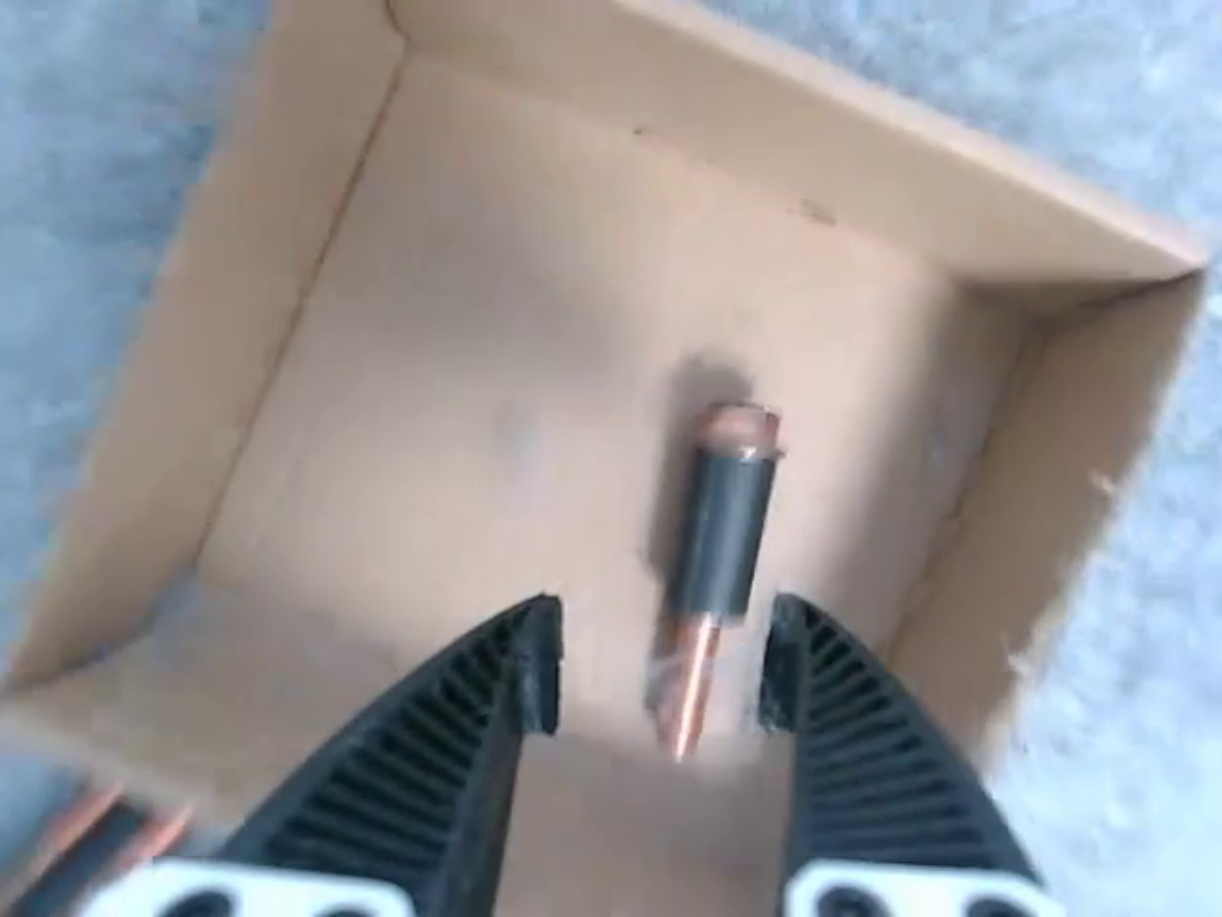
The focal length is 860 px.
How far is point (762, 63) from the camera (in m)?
0.135
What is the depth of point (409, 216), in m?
0.185
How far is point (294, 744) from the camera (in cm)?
16.5
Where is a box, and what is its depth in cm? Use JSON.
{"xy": [493, 234], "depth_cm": 18.6}
